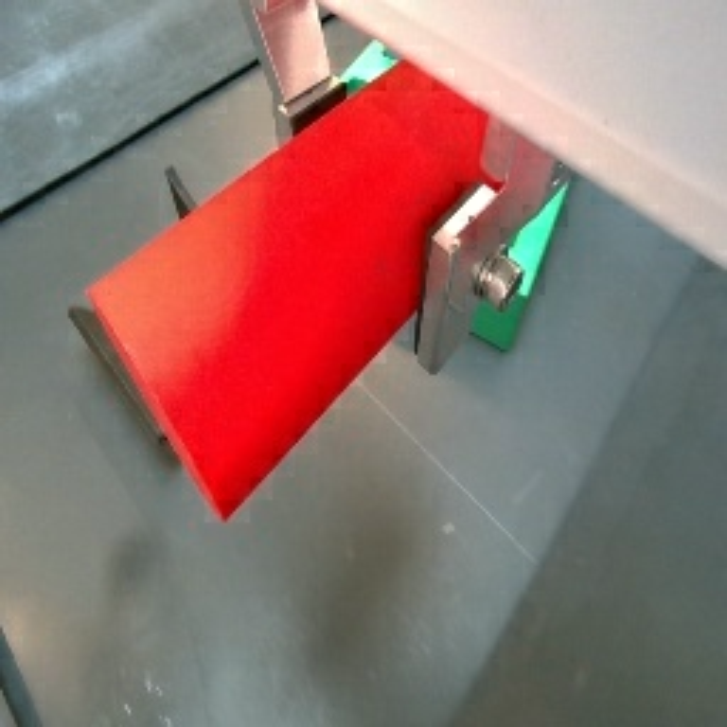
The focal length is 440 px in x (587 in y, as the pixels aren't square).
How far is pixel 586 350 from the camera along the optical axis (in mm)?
350

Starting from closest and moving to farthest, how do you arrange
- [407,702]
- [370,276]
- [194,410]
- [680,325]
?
[194,410] < [370,276] < [407,702] < [680,325]

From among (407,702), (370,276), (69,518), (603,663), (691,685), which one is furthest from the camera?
(69,518)

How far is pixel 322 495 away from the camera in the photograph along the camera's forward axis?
297mm

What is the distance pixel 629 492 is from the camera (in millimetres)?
264

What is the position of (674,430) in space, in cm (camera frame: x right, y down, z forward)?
(20.1, 3.2, 27.6)

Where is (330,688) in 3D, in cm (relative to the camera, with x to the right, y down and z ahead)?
(-1.4, 13.6, 24.5)

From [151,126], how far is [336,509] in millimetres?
394

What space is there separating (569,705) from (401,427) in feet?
0.52

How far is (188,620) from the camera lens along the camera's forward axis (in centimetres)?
26.2

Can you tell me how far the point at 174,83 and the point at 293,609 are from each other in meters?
0.45

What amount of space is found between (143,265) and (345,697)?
214 mm

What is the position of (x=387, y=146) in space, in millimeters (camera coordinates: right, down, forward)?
(9, -46, 126)

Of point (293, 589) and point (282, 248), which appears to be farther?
point (293, 589)

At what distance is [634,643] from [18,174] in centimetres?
55.5

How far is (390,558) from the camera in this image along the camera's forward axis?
0.912 ft

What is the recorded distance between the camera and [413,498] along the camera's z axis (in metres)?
0.30

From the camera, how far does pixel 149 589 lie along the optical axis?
0.884 ft

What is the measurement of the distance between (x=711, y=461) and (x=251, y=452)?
10.39 inches

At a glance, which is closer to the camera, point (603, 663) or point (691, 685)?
point (691, 685)

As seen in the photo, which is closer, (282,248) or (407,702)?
(282,248)

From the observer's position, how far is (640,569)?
0.741 feet

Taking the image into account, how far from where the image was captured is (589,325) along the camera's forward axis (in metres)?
0.36
